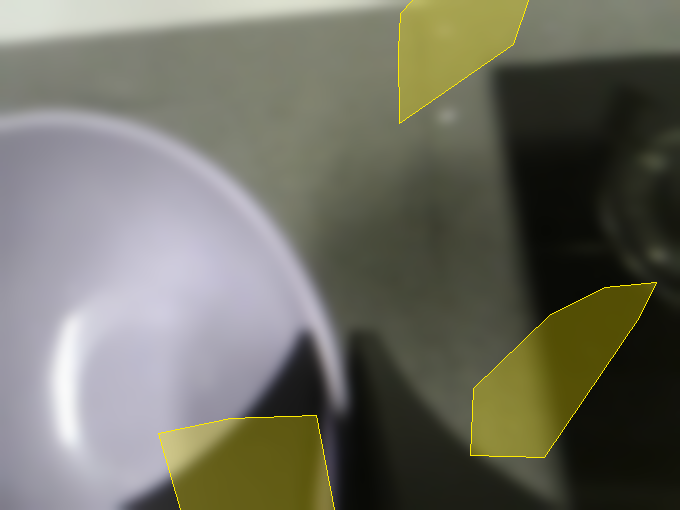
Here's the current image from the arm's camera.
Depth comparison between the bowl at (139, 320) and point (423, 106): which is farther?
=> Point (423, 106).
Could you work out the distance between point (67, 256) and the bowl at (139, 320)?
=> 0.033 meters.
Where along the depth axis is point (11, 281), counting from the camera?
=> 0.174 meters.
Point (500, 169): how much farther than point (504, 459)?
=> 0.110 meters.
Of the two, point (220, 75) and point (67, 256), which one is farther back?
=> Point (220, 75).
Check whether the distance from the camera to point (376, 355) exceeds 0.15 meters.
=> No.
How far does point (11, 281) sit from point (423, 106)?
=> 0.369 meters.
